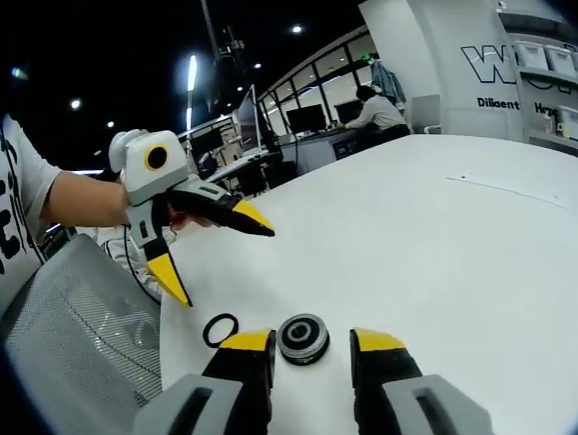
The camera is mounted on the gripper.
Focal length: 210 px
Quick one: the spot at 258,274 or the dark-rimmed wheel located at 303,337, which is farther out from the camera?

The spot at 258,274 is the farther one.

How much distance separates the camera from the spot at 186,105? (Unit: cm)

I'd estimate 352.3 centimeters.

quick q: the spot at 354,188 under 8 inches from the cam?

No

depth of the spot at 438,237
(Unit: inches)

Its depth is about 8.3 inches.

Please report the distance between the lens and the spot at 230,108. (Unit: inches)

Depth: 180.9 inches.

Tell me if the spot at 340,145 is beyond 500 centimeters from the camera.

No

